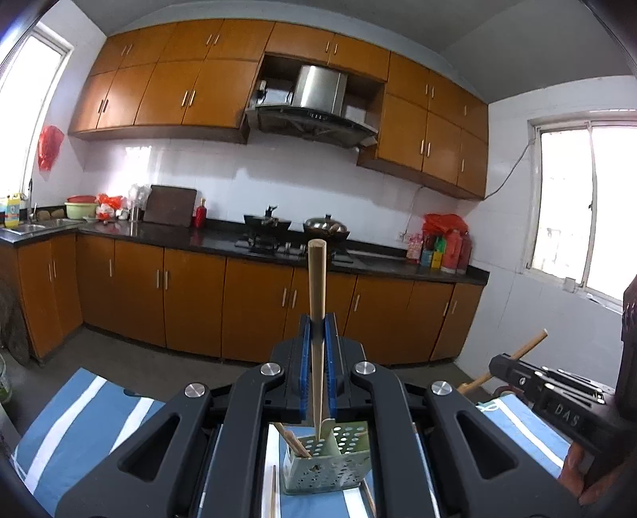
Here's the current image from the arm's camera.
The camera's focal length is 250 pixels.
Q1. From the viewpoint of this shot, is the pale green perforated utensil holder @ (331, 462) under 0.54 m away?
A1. Yes

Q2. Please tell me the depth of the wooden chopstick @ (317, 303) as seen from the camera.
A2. 0.11 m

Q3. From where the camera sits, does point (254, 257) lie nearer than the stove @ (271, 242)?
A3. Yes

